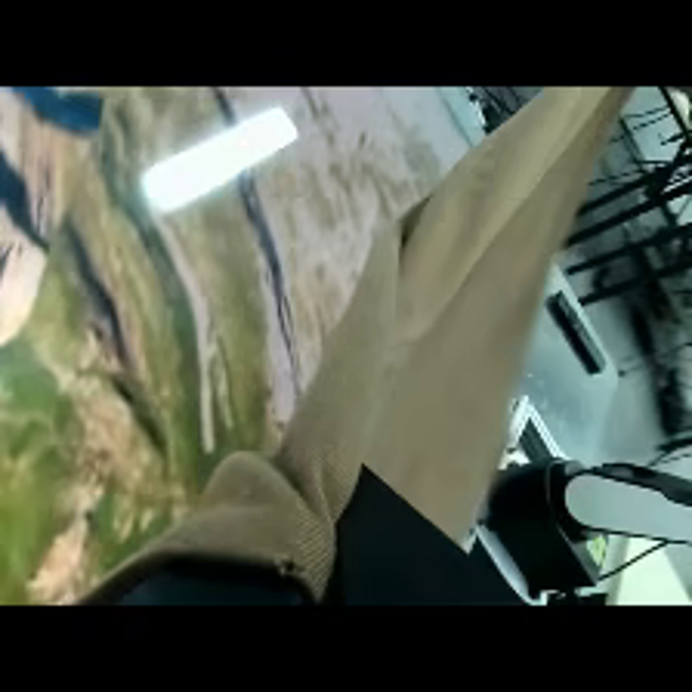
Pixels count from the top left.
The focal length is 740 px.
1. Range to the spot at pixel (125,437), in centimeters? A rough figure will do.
Roughly 53 cm
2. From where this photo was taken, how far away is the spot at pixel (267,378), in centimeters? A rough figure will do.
Roughly 65 cm
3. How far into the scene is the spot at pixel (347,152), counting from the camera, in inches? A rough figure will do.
Roughly 34 in
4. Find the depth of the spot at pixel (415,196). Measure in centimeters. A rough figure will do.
Roughly 93 cm
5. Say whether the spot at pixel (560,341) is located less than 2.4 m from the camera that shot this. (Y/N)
Y
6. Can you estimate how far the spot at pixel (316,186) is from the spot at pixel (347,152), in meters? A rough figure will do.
Roughly 0.09 m
